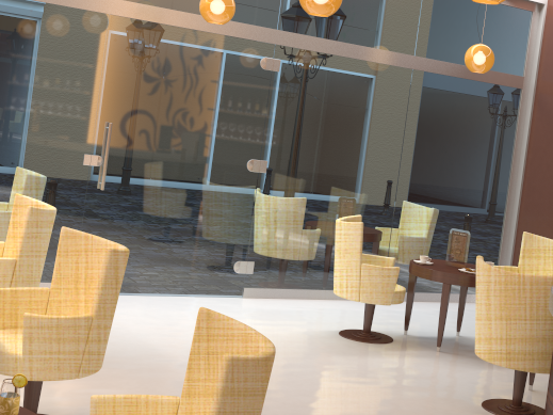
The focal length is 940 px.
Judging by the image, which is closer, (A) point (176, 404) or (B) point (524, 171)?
(A) point (176, 404)

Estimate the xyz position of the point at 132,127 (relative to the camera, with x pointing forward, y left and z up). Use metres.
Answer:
(8.69, 1.29, 0.73)

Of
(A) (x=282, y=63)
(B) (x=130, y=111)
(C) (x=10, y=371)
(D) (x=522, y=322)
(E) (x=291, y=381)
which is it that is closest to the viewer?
(C) (x=10, y=371)

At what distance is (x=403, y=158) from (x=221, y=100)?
2.18 m

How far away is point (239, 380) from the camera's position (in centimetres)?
303

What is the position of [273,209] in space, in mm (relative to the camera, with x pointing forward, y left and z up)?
(9430, 27, -19)

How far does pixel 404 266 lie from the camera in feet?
33.5

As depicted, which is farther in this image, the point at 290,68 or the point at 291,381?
the point at 290,68

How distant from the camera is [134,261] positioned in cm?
889

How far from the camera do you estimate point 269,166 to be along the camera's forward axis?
9.34 m

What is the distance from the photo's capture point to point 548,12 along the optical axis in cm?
1049

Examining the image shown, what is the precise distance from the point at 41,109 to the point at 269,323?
106 inches

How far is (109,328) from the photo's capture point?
5.06m

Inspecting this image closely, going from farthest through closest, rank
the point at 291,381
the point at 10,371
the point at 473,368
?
the point at 473,368
the point at 291,381
the point at 10,371

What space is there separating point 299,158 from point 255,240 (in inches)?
36.6

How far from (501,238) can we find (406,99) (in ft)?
6.91

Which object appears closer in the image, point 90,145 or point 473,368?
point 473,368

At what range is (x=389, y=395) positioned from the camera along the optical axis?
6.52 meters

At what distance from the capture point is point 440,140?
10209 mm

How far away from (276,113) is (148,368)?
351cm

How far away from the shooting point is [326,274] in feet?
32.1

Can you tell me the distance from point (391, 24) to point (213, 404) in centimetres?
730

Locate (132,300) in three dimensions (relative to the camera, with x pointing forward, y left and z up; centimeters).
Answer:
(871, 128, -82)
